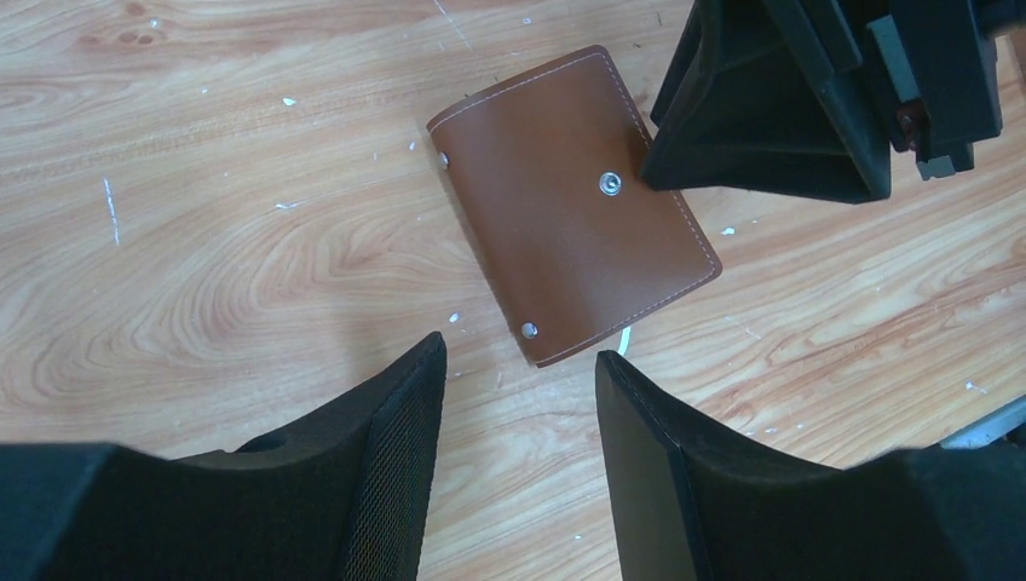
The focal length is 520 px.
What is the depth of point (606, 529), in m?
0.22
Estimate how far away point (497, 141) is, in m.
0.20
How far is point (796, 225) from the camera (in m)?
0.25
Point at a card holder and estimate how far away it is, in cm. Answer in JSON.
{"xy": [575, 206], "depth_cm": 20.1}
